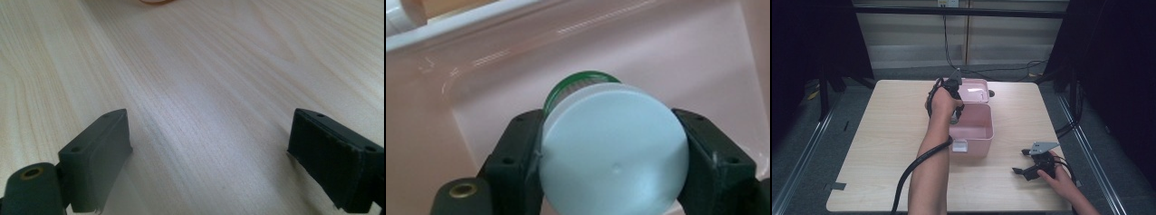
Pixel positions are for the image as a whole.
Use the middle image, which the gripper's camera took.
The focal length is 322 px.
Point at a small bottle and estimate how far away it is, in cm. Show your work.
Position in the image: (611, 155)
Endpoints: (541, 126), (679, 190)
Size in the image = sqrt((679 - 541)**2 + (190 - 126)**2) = 152 px
True size ~ 4.3 cm
Distance from the camera = focal length * true size / size in the image = 322 * 4.3 / 152 = 9.1 cm
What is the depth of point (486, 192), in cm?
6.8
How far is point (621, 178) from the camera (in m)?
0.087
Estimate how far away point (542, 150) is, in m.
0.087
